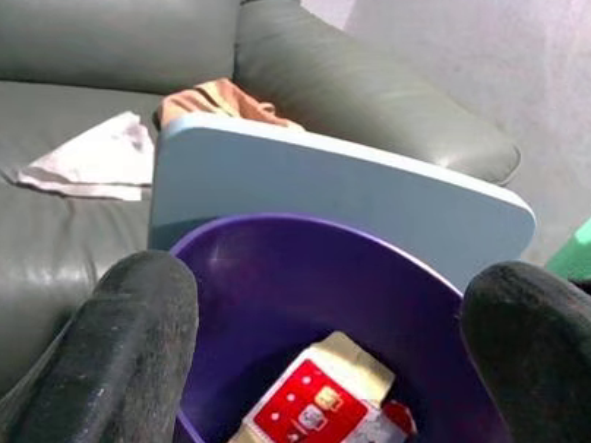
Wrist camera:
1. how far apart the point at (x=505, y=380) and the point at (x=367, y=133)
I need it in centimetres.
roughly 83.7 cm
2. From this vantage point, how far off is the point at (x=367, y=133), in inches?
roughly 35.8 in
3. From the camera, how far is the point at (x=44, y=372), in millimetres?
roughly 64 mm
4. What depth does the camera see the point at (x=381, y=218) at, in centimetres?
roughly 56.0 cm
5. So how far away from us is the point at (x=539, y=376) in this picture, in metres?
roughly 0.080 m
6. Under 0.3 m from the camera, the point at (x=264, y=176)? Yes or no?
no
